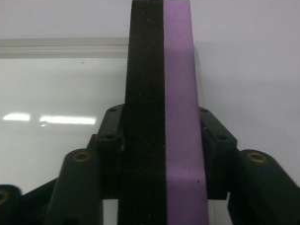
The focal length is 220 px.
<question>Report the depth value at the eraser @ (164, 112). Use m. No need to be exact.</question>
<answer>roughly 0.08m</answer>
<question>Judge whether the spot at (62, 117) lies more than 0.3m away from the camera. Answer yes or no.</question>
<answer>no</answer>
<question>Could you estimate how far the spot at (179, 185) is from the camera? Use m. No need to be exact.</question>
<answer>roughly 0.07m</answer>
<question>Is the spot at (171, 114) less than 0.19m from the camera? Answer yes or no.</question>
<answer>yes</answer>
